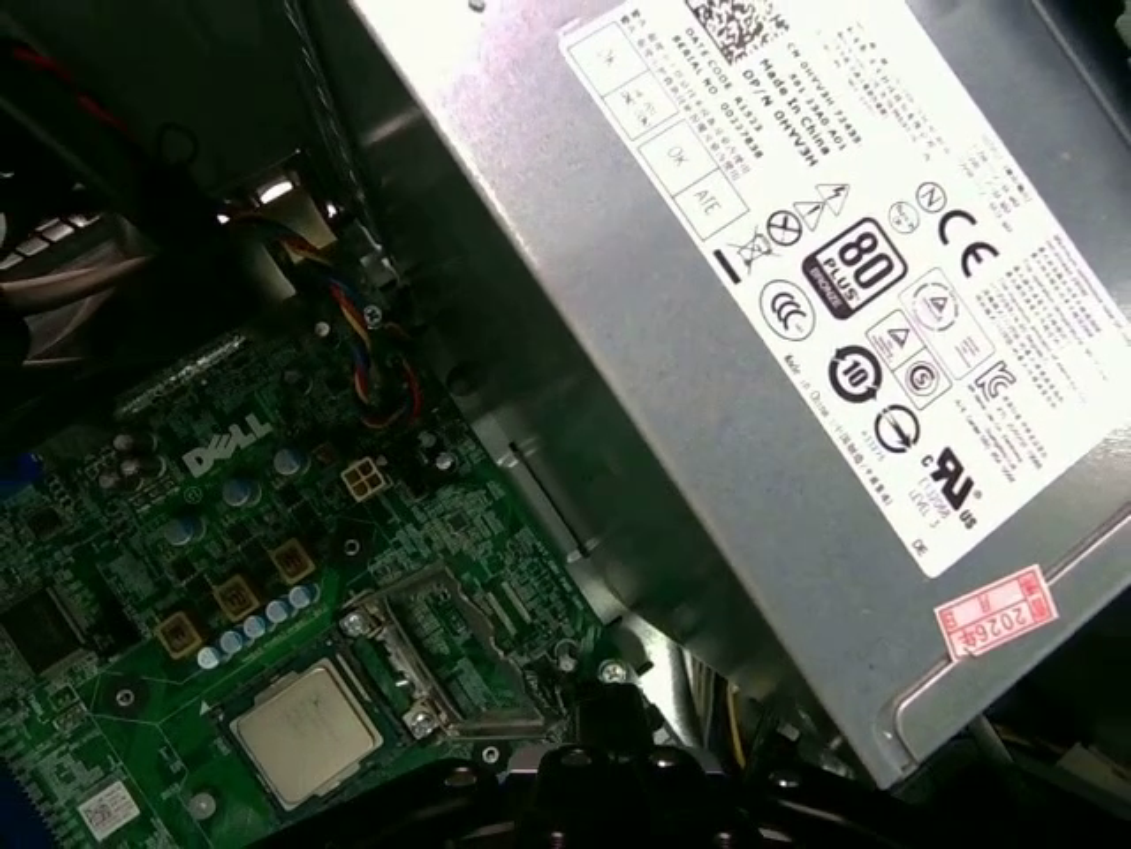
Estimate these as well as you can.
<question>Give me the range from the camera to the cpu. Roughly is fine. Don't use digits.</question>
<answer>twenty centimetres</answer>
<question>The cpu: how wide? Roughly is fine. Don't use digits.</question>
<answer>three centimetres</answer>
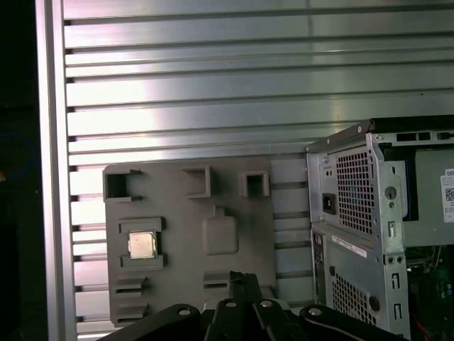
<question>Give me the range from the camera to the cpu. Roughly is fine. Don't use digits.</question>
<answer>thirty-five centimetres</answer>
